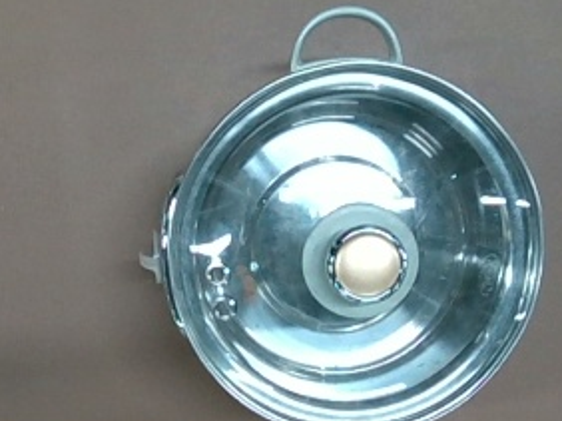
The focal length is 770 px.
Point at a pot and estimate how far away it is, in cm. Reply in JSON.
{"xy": [347, 256], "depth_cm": 44.8}
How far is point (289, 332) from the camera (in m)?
0.58
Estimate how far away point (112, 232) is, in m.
0.62
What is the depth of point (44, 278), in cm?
62.7
